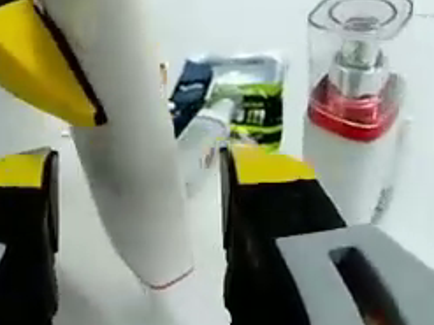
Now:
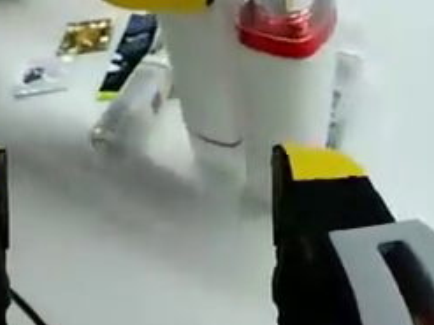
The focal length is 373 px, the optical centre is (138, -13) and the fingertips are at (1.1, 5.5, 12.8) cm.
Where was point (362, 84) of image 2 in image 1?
[409, 146]
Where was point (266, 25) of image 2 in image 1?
[338, 108]
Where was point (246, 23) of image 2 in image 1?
[319, 104]
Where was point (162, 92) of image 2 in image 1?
[215, 150]
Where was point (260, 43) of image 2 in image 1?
[331, 124]
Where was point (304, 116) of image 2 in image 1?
[362, 192]
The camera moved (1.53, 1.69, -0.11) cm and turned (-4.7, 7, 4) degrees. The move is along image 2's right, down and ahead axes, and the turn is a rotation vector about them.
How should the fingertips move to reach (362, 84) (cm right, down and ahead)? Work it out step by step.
Match in image 1: (409, 146)
Lens distortion: too large to triangulate
Depth by eye ≈ 25.2 cm
Right of the camera ≈ 17.9 cm
Down from the camera ≈ 7.7 cm
Offset = (right, down, depth) - fingertips = (17.9, 7.7, 25.2) - (1.1, 5.5, 12.8) = (16.8, 2.2, 12.4) cm
Is that point where the fingertips would close? no
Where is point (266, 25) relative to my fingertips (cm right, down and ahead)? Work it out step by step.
Match in image 1: (338, 108)
Lens distortion: too large to triangulate
Depth by eye ≈ 14.1 cm
Right of the camera ≈ 5.0 cm
Down from the camera ≈ 1.5 cm
Offset = (right, down, depth) - fingertips = (5.0, 1.5, 14.1) - (1.1, 5.5, 12.8) = (3.9, -4.0, 1.3) cm
Is that point where the fingertips would close? no
